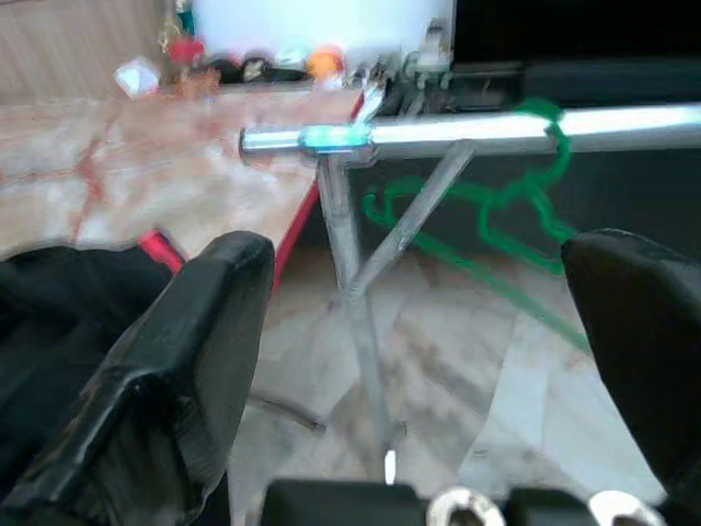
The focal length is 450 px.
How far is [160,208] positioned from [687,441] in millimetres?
413

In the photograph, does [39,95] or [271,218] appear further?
[39,95]

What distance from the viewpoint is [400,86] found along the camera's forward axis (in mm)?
1200

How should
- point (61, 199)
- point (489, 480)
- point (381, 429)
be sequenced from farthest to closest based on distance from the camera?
point (489, 480) > point (381, 429) > point (61, 199)

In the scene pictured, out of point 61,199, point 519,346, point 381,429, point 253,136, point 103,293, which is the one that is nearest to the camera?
point 103,293

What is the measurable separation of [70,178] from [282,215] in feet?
0.87

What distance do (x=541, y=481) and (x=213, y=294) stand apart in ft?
3.33

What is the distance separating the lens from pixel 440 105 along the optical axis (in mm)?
1040

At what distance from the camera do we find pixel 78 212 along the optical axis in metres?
0.41

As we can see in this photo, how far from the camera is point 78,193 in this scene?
1.458 ft

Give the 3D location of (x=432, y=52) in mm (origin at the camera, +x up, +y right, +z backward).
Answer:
(569, 229, -1210)

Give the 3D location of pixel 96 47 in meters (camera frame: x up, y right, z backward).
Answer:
(0.513, -0.617, -1.068)

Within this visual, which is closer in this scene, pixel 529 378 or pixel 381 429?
pixel 381 429

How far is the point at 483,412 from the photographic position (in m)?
1.02

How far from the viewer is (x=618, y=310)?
8.2 cm

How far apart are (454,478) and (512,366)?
0.34m

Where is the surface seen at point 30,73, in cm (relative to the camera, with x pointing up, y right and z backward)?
(38.3, -66.6, -91.4)

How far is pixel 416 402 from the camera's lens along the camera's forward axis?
1.05 metres

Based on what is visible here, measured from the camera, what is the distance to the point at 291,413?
97.2cm

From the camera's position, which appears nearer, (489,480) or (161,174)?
(161,174)

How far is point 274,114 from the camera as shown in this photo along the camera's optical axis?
607mm

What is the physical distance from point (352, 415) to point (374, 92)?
0.79 metres

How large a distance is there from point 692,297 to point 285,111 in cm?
60.3
